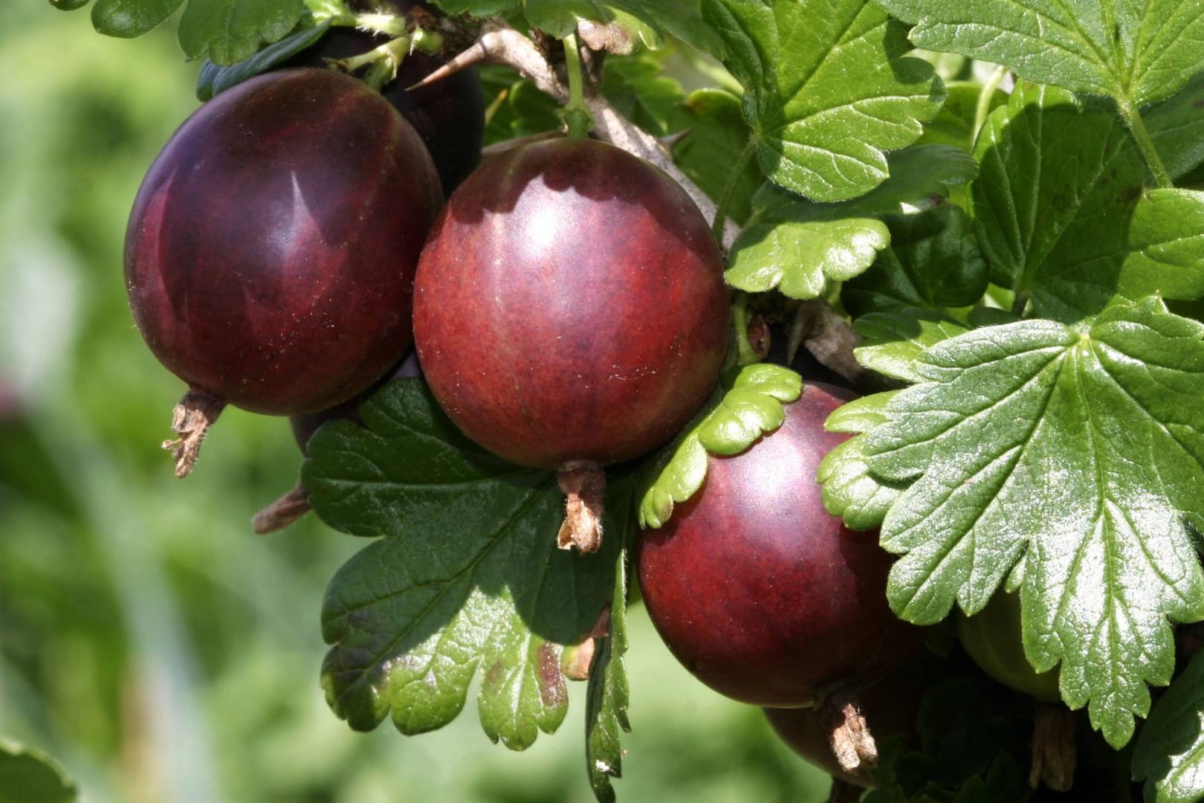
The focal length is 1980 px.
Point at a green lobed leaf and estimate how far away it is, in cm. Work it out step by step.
Location: (447, 575)
Opposite edges: (371, 398), (522, 748)
Span in pixels = sqrt((522 - 371)**2 + (748 - 398)**2) = 381 px
True span ~ 2.7 cm
Depth = focal length * true span / span in pixels = 1980 * 2.7 / 381 = 14.0 cm
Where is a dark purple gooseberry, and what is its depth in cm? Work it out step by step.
Location: (570, 312)
Opposite edges: (562, 139), (584, 546)
Span in pixels = sqrt((584 - 562)**2 + (546 - 139)**2) = 408 px
True span ~ 2.5 cm
Depth = focal length * true span / span in pixels = 1980 * 2.5 / 408 = 12.1 cm
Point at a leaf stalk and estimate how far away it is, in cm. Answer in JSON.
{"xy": [731, 189], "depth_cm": 13.1}
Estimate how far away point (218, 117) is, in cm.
12.9
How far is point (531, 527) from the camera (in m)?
0.138
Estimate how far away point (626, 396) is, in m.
0.121
